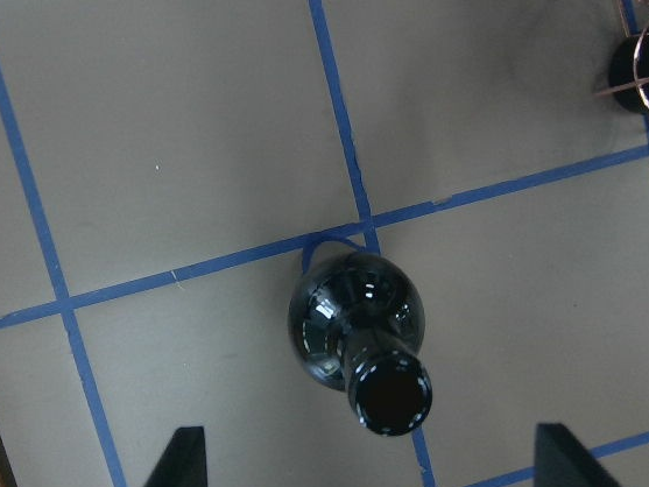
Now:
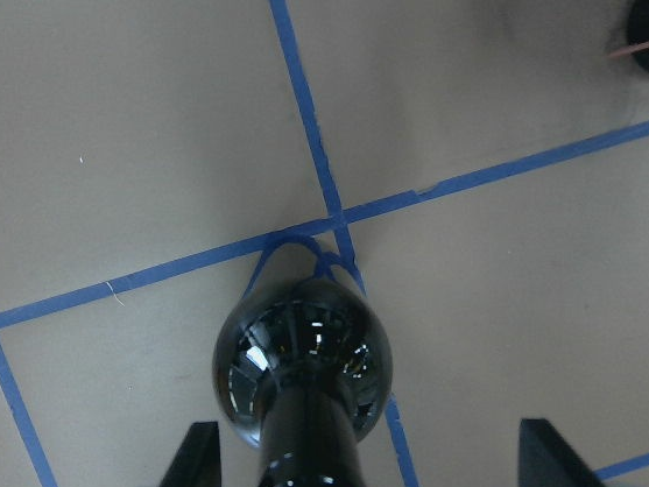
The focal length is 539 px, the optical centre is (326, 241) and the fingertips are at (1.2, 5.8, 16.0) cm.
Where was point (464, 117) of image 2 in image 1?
[474, 141]
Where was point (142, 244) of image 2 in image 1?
[203, 239]
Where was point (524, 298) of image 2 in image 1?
[523, 296]
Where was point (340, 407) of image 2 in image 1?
[396, 335]
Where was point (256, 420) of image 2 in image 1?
[329, 354]
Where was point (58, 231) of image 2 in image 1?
[133, 226]
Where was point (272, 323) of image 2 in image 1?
[333, 286]
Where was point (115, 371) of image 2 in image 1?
[174, 348]
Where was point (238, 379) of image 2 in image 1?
[310, 328]
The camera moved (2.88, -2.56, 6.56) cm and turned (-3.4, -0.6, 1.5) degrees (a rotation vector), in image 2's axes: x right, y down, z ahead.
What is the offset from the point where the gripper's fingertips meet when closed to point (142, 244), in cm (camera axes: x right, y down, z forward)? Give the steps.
In image 1: (203, 239)
Lens distortion: small
With the camera's turn undone = (203, 239) rotated by (3.4, 0.6, -1.5) degrees = (208, 210)
Shift in x = 208 - 142 = 66 px
Pixels from centre = 208 - 326 = -118 px
Depth = (focal length * move right - pixels from centre * move ahead) / shift = (539 * 2.88 - (-118) * 6.56) / 66 = (1552.32 - (-774.08)) / 66 = 2326.4 / 66 = 35.2 cm
Right of the camera = (x - centre x) * depth / focal length = (142 - 326) * 35.2 / 539 = -12.0 cm
Down from the camera = (y - centre y) * depth / focal length = (244 - 241) * 35.2 / 539 = 0.2 cm
Offset = (right, down, depth) - fingertips = (-12.0, 0.2, 35.2) - (1.2, 5.8, 16.0) = (-13.2, -5.6, 19.2) cm
If I closed now, would that point be between the fingertips? no
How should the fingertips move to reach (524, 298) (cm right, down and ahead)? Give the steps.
In image 1: (523, 296)
Lens distortion: small
With the camera's turn undone = (523, 296) rotated by (3.4, 0.6, -1.5) degrees = (530, 259)
Shift in y = 259 - 298 = -39 px
Pixels from centre = 259 - 241 = 18 px
Depth = (focal length * move down - pixels from centre * move ahead) / shift = (539 * (-2.56) - 18 * 6.56) / (-39) = (-1379.84 - 118.08) / (-39) = -1497.92 / (-39) = 38.4 cm
Right of the camera = (x - centre x) * depth / focal length = (524 - 326) * 38.4 / 539 = 14.1 cm
Down from the camera = (y - centre y) * depth / focal length = (298 - 241) * 38.4 / 539 = 4.1 cm
Offset = (right, down, depth) - fingertips = (14.1, 4.1, 38.4) - (1.2, 5.8, 16.0) = (12.9, -1.7, 22.4) cm
If I closed now, would that point be between the fingertips? no
